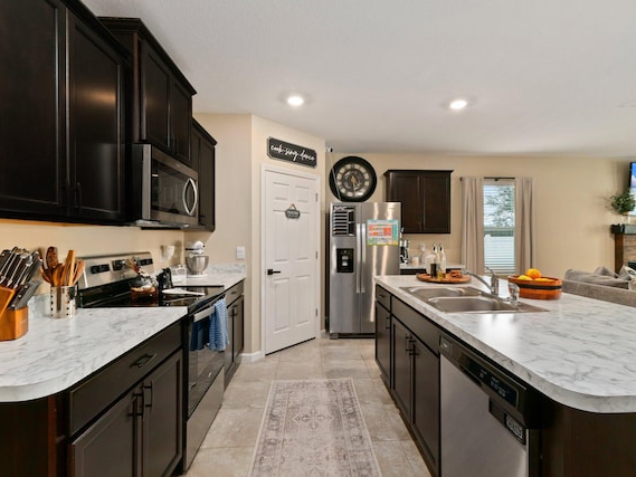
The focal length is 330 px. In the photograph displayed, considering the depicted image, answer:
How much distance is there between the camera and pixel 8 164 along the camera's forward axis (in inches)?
45.4

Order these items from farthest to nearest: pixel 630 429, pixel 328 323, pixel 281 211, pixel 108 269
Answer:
pixel 328 323, pixel 281 211, pixel 108 269, pixel 630 429

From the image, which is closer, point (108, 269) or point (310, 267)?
point (108, 269)

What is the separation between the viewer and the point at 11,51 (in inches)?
46.4

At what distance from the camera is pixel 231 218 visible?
353 cm

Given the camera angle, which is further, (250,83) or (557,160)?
(557,160)

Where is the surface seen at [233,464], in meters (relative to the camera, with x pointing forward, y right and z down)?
(1.90, -0.49, 1.31)

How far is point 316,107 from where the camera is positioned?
3304mm

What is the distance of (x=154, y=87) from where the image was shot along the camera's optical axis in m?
2.07

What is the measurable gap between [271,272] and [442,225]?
277cm

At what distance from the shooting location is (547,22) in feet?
6.42

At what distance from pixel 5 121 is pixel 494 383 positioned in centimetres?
188

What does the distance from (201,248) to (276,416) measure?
1736 mm

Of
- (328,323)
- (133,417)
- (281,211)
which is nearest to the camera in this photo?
(133,417)

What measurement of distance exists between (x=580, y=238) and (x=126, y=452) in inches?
259

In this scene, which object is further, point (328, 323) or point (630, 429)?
point (328, 323)

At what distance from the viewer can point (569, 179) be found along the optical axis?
17.5 ft

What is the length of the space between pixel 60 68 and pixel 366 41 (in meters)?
1.71

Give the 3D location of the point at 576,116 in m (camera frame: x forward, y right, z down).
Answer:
(3.51, 2.83, -1.33)

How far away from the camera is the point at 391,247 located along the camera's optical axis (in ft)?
14.1

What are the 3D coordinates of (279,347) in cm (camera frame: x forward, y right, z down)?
(373, -43, 125)

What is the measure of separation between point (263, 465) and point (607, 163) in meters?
6.72

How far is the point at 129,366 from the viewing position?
4.08 ft
